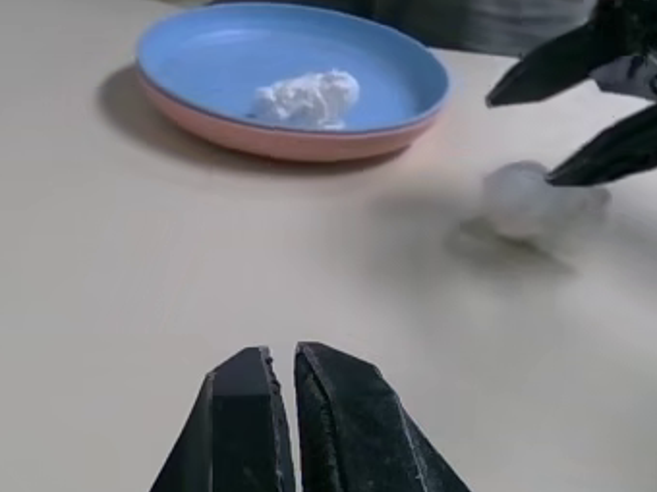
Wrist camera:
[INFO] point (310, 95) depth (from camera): 43.2 centimeters.
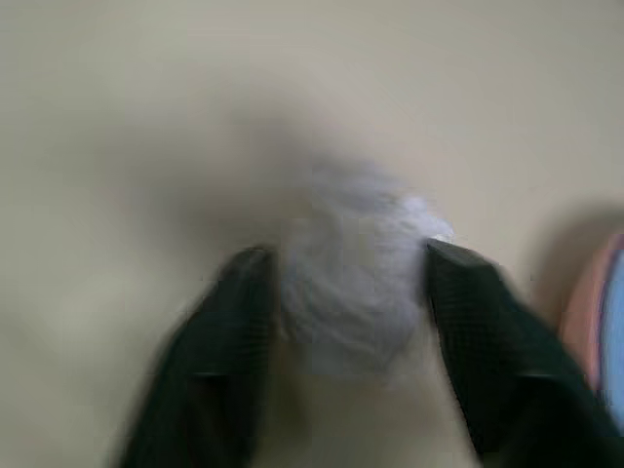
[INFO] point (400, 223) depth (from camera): 9.4 centimeters.
